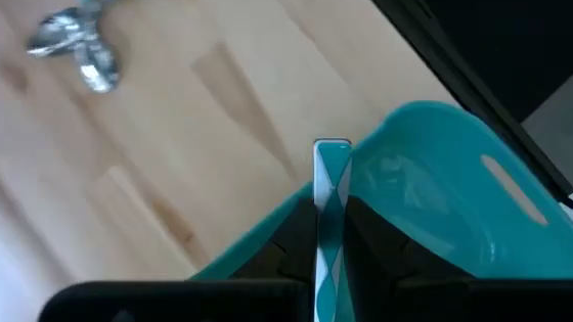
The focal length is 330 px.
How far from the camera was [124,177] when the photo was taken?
25.7 cm

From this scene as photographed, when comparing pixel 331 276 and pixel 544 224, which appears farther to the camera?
pixel 544 224

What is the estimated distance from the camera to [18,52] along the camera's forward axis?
0.267m

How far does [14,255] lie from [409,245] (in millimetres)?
325

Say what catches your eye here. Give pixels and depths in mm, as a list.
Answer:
- green bin [452,204]: 215 mm

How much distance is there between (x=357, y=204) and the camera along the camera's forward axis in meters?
0.097

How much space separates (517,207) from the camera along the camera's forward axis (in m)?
0.201

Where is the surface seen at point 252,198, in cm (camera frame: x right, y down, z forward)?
(-2.4, 2.7, 24.1)

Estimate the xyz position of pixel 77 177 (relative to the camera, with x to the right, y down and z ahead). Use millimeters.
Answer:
(-163, 13, 264)

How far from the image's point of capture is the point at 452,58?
213 millimetres

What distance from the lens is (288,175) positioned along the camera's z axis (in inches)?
9.30

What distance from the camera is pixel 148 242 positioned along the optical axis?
256 mm

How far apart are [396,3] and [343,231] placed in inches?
7.48

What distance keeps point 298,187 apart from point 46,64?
0.720ft

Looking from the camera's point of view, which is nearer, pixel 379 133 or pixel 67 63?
pixel 379 133

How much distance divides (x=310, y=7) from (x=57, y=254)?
271 mm

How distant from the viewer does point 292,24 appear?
0.761 feet

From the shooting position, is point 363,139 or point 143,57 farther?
point 143,57
